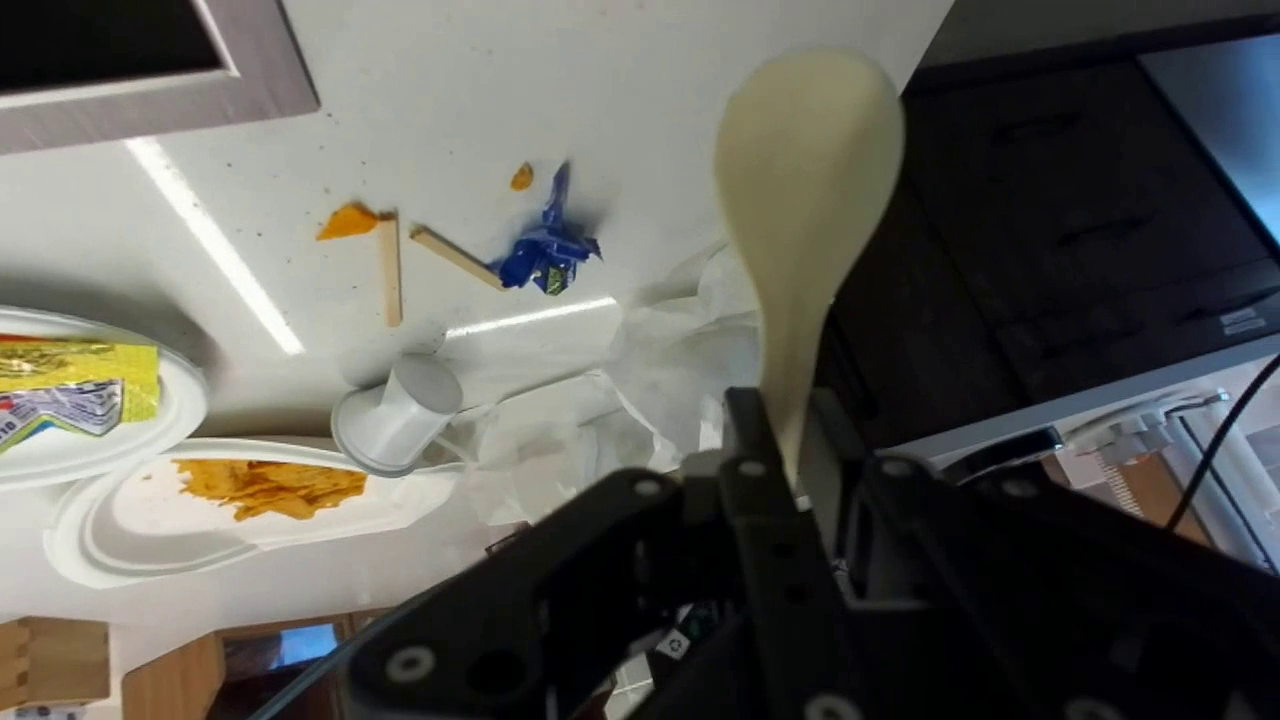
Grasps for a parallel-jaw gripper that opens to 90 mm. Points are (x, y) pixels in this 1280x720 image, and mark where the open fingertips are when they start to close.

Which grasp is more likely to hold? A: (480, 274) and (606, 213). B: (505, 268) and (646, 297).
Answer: A

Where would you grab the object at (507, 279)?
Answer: [[456, 275], [632, 216]]

